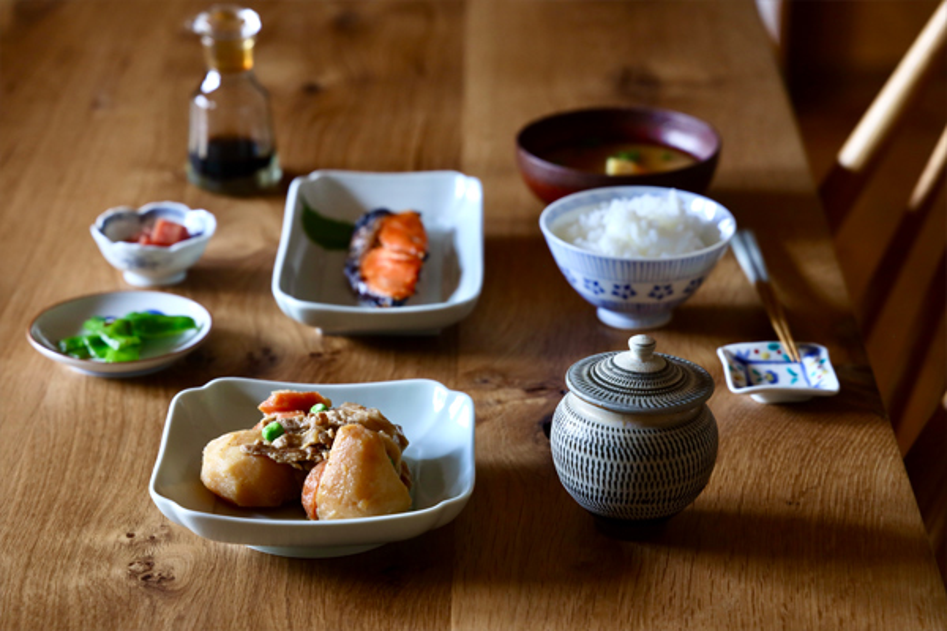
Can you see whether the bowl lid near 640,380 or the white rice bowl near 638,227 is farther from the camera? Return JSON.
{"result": "white rice bowl"}

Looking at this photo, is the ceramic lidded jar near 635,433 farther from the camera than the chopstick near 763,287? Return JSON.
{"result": false}

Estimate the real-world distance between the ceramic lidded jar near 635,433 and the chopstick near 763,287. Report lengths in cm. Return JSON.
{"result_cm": 27.5}

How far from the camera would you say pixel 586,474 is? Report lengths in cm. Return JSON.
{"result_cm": 70.0}

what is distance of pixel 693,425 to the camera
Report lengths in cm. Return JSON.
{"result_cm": 69.4}

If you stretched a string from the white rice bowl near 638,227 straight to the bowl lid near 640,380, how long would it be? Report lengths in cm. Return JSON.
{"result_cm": 21.8}

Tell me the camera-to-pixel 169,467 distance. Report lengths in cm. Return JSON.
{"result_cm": 72.4}

